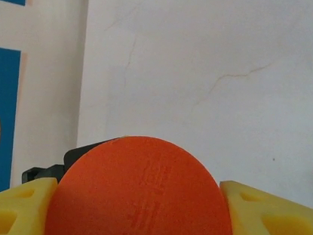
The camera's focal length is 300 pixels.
Current distance from fingertips to the round orange cap near column 139, row 206? A rough figure will do. Reply in plain English. Answer: approx 0.02m
